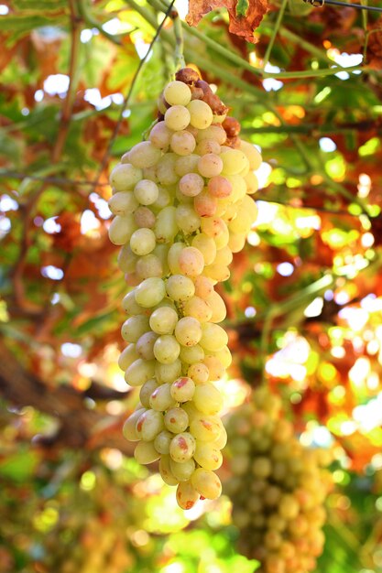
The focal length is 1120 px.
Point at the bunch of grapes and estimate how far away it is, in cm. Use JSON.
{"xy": [182, 276], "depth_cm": 70.3}
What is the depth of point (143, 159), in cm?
73.2
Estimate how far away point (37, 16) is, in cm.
103.2
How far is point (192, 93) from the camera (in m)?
0.736
